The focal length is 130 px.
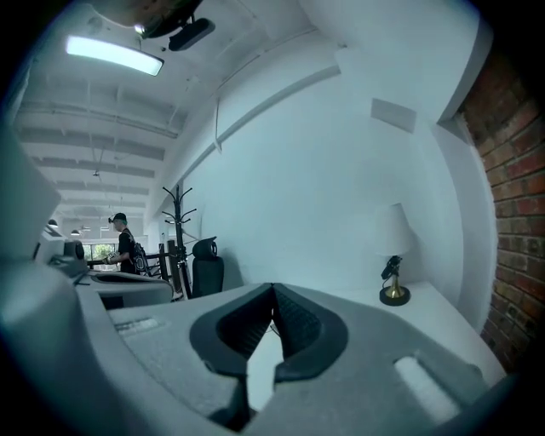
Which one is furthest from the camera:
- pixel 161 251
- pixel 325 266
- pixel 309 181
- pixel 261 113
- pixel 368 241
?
pixel 161 251

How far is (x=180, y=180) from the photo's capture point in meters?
1.859

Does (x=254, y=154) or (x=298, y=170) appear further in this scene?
(x=254, y=154)

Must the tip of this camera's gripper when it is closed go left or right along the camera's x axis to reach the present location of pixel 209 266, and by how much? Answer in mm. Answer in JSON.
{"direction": "left", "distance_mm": 472}

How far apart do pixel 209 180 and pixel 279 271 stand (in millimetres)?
1204

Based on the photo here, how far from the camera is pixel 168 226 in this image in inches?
112.69

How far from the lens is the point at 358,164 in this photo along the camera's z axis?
564 millimetres

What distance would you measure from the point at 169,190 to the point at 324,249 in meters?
2.925

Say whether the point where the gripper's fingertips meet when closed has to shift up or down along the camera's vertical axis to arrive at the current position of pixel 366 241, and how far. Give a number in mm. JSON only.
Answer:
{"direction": "down", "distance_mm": 61}

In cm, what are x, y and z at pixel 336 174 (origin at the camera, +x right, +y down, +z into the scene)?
(33.9, -23.3, 62.9)

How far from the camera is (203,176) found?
1437 mm

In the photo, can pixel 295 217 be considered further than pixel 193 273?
No

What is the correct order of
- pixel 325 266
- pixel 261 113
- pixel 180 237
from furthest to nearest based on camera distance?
pixel 180 237 → pixel 261 113 → pixel 325 266

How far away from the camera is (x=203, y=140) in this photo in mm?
1416

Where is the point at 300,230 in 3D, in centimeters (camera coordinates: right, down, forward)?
(15.5, 7.4, 73.4)

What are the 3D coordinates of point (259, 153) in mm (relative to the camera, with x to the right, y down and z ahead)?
(-110, -500, 942)

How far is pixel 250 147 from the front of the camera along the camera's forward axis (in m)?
1.000

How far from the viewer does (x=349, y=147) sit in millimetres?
589

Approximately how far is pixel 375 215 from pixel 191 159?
2132mm

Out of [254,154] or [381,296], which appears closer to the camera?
[381,296]

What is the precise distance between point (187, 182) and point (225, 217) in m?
1.187

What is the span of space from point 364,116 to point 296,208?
0.688 m

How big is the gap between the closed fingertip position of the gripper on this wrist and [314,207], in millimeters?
641

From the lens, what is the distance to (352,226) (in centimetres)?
57.8

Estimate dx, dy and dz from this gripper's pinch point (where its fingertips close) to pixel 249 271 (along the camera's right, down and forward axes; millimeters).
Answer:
(-180, 361, 836)

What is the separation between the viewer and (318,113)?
68.7 cm

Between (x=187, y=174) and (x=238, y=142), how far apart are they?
1.197 m
